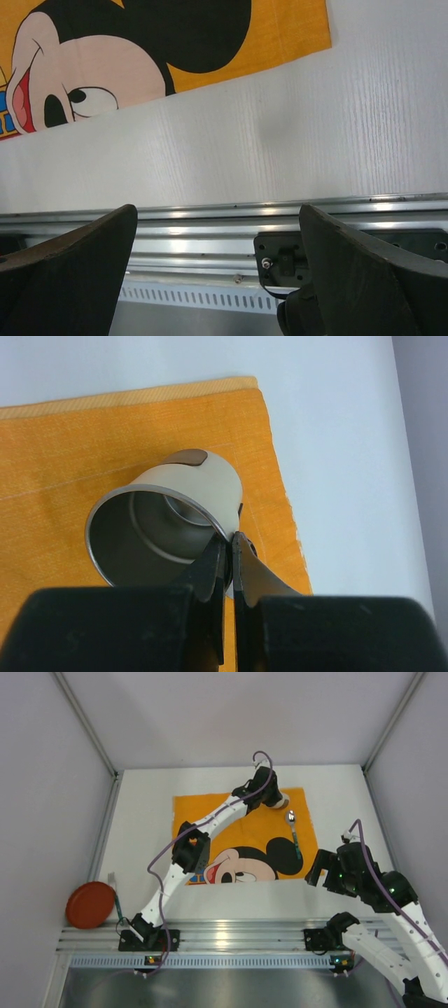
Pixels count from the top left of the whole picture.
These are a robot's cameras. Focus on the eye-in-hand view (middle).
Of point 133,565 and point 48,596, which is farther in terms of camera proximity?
point 133,565

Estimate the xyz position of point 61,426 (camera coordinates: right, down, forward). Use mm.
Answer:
(-110, -52, 180)

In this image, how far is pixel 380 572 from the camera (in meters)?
0.373

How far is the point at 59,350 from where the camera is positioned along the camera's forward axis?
18.1cm

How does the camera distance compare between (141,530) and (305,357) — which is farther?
(305,357)

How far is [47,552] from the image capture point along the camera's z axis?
174mm

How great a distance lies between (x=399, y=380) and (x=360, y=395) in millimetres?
147

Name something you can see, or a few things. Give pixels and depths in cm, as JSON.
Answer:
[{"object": "cloth", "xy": [84, 441], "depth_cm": 18.7}, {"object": "cup", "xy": [175, 515], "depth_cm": 18.7}]

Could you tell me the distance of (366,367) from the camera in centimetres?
36.4

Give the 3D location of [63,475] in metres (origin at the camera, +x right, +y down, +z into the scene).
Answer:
(-0.109, -0.019, 0.180)

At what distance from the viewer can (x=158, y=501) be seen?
0.595 ft

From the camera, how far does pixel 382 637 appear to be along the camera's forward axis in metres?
0.030

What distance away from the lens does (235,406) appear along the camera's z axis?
0.815 ft

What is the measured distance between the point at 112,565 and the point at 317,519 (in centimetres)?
23.1

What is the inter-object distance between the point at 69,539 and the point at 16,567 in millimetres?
32

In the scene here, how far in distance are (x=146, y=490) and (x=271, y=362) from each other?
22.3 centimetres

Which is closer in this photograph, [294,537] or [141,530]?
[141,530]

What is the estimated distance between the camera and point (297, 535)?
28.9 cm
